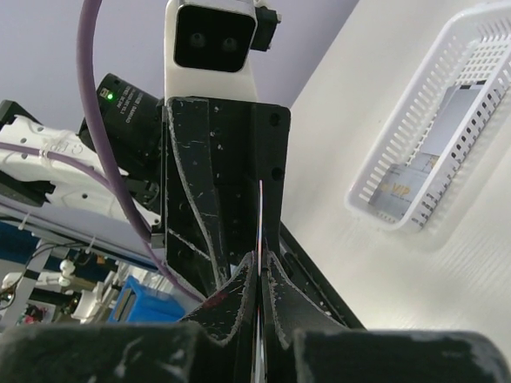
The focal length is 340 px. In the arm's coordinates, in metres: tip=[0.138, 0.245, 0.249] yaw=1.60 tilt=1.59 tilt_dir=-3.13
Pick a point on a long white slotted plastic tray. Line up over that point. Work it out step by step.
Long white slotted plastic tray: at (487, 41)
Spot straight below the gripper: (498, 367)
Error right in the picture ≈ 0.139 m (measured in the arm's xy plane; from this camera angle, the point appears left of the landing spot)
Error up in the picture ≈ 0.328 m
Picture right, in the arm's axes = (cos(yaw), sin(yaw)) = (cos(1.60), sin(1.60)) = (-0.029, 1.000)
Picture up, in the arm's axes = (-sin(yaw), cos(yaw)) = (-1.000, -0.029)
Move = error right × picture right + error up × picture up = 0.139 × (-0.029, 1.000) + 0.328 × (-1.000, -0.029) = (-0.332, 0.129) m
Target = tip + move = (0.138, 0.245) + (-0.332, 0.129) = (-0.194, 0.374) m
Length of the move = √((-0.332)² + 0.129²) = 0.356 m
Lined up before moving (within 0.02 m)? 0.356 ≥ 0.02, so no
